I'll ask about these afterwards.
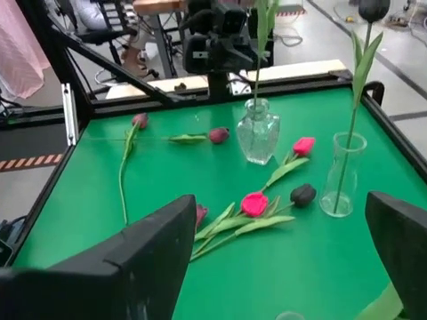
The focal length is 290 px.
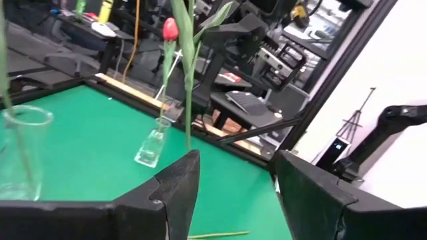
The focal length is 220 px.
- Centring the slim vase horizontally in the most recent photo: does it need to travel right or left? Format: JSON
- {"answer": "right"}
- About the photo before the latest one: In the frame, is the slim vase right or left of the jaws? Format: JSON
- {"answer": "right"}
